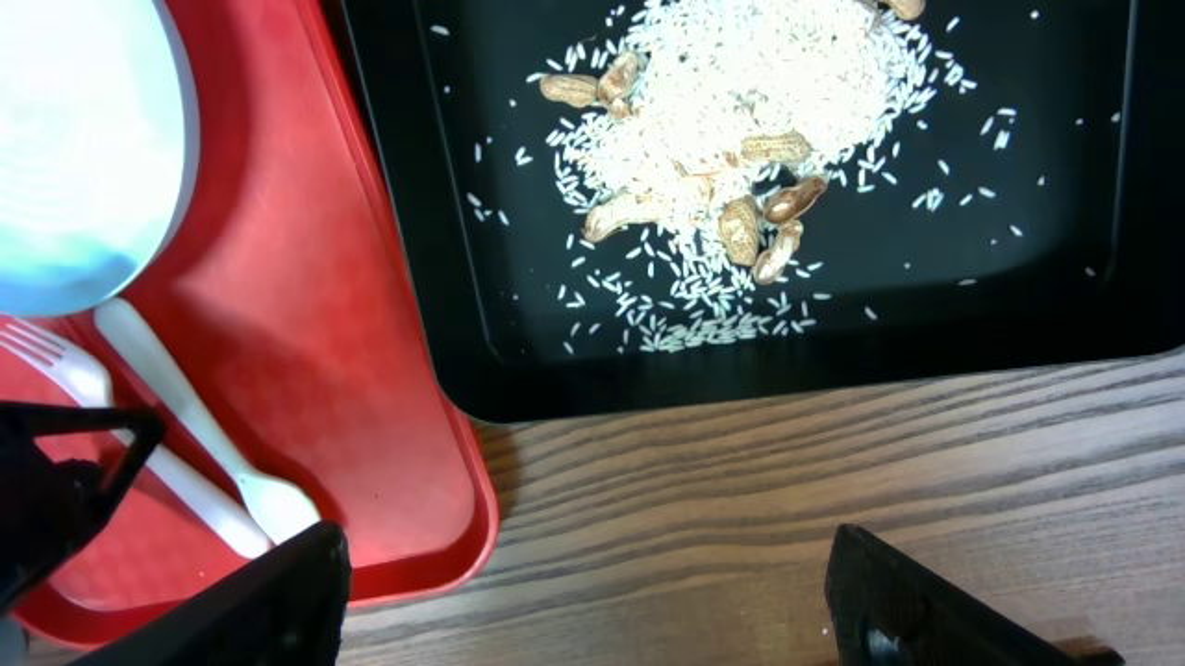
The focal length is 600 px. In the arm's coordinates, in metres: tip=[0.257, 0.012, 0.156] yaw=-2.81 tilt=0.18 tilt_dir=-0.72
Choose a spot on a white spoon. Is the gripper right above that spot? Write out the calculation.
White spoon: pixel (282, 507)
Where the gripper would land: (625, 311)
Error right in the image ≈ -0.165 m
Error up in the image ≈ -0.102 m
Image right, in the arm's axes = (cos(yaw), sin(yaw)) = (cos(-2.81), sin(-2.81)) = (-0.946, -0.326)
Image up, in the arm's axes = (-sin(yaw), cos(yaw)) = (0.326, -0.946)
Move = error right × image right + error up × image up = -0.165 × (-0.946, -0.326) + (-0.102) × (0.326, -0.946) = (0.123, 0.150) m
Goal = tip + move = (0.257, 0.012) + (0.123, 0.150) = (0.380, 0.162) m
Distance to move = √(0.123² + 0.150²) = 0.194 m
Lined up (within 0.02 m)? 0.194 ≥ 0.02, so no
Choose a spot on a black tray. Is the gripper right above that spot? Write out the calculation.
Black tray: pixel (1080, 63)
Where the gripper would land: (625, 311)
Error right in the image ≈ 0.157 m
Error up in the image ≈ 0.094 m
Image right, in the arm's axes = (cos(yaw), sin(yaw)) = (cos(-2.81), sin(-2.81)) = (-0.946, -0.326)
Image up, in the arm's axes = (-sin(yaw), cos(yaw)) = (0.326, -0.946)
Move = error right × image right + error up × image up = 0.157 × (-0.946, -0.326) + 0.094 × (0.326, -0.946) = (-0.118, -0.140) m
Goal = tip + move = (0.257, 0.012) + (-0.118, -0.140) = (0.139, -0.128) m
Distance to move = √((-0.118)² + (-0.140)²) = 0.183 m
Lined up (within 0.02 m)? 0.183 ≥ 0.02, so no
